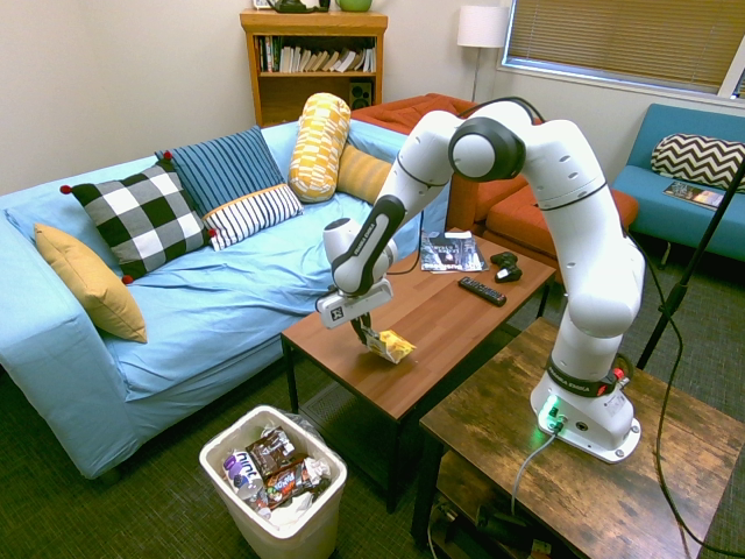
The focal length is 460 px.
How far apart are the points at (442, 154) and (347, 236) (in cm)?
32.4
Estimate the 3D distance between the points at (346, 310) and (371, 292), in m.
0.081
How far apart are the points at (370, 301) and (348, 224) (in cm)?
22.4
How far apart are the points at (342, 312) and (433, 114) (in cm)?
53.1
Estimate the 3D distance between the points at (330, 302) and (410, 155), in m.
0.430
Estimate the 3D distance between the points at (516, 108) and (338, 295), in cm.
59.2
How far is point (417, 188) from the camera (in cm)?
87.9
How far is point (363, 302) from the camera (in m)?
1.176
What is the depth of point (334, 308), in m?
1.141
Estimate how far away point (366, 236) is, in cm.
93.1
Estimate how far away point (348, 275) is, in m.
0.976
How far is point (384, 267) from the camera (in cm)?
102.4
